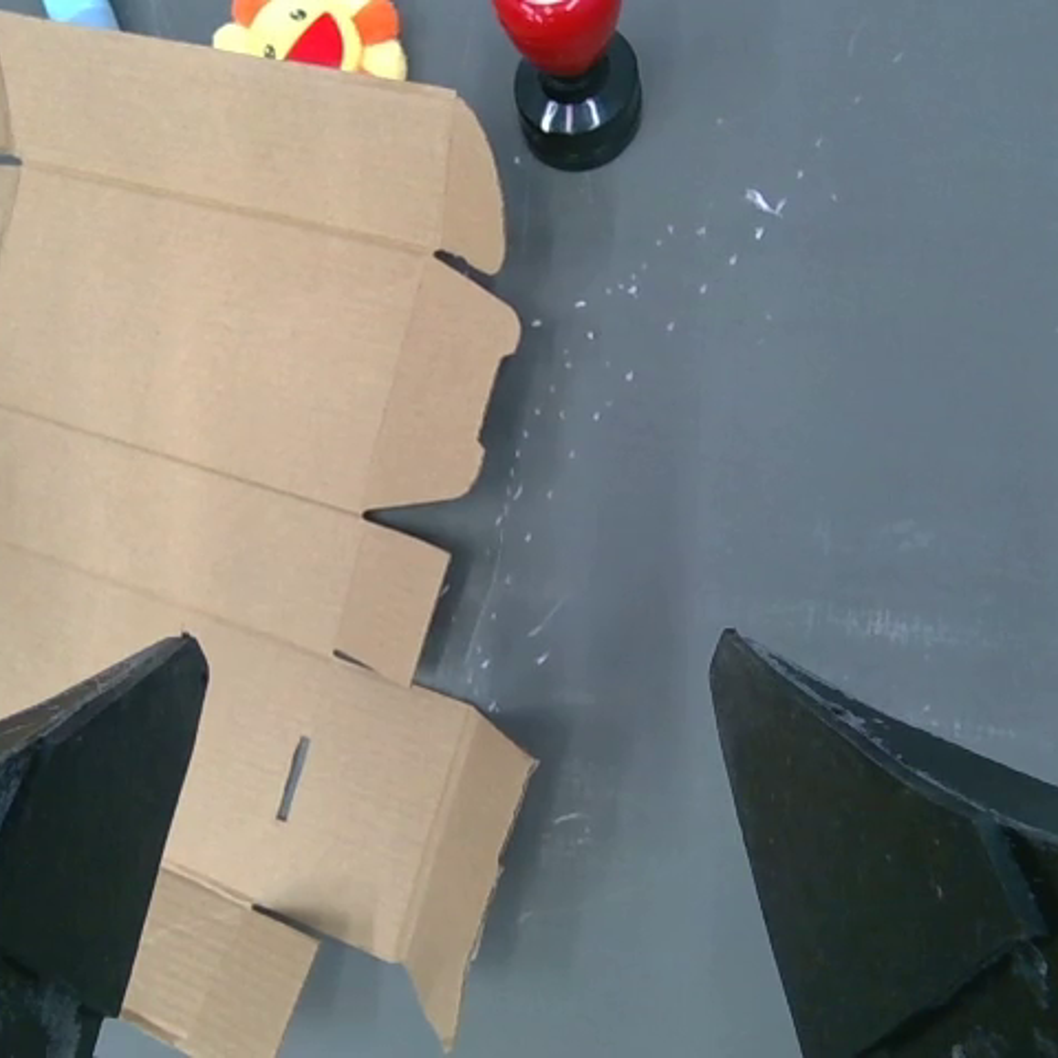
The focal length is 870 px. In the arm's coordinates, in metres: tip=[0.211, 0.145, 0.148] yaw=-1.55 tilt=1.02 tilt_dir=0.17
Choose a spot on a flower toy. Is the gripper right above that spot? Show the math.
Flower toy: at (307, 34)
Spot straight below the gripper: (563, 649)
Error right in the picture ≈ -0.083 m
Error up in the picture ≈ 0.212 m
Picture right, in the arm's axes = (cos(yaw), sin(yaw)) = (cos(-1.55), sin(-1.55)) = (0.021, -1.000)
Picture up, in the arm's axes = (-sin(yaw), cos(yaw)) = (1.000, 0.021)
Move = error right × picture right + error up × picture up = -0.083 × (0.021, -1.000) + 0.212 × (1.000, 0.021) = (0.210, 0.087) m
Target = tip + move = (0.211, 0.145) + (0.210, 0.087) = (0.421, 0.232) m
Distance to move = √(0.210² + 0.087²) = 0.227 m
Lined up (within 0.02 m)? 0.227 ≥ 0.02, so no
